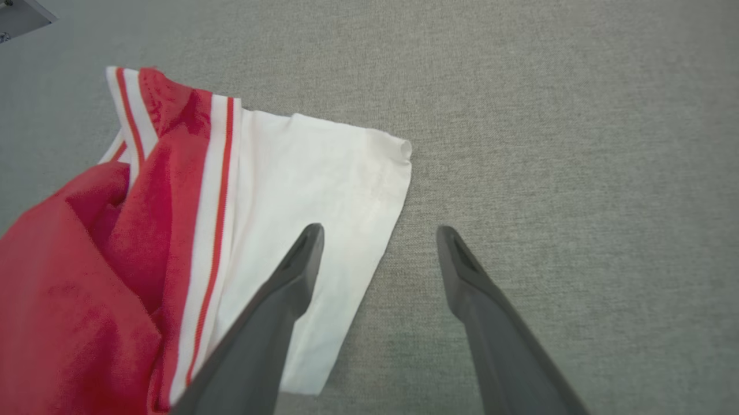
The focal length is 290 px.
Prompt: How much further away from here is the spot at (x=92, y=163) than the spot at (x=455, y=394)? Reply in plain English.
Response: By about 7.4 centimetres.

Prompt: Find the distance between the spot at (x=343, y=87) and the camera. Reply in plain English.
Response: Estimated at 17.4 centimetres.

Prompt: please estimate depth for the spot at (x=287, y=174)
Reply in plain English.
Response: Maybe 14.9 centimetres.

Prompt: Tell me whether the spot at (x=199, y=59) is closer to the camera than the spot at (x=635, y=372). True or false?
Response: False

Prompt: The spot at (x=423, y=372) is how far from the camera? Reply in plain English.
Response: It's about 11.9 centimetres away.

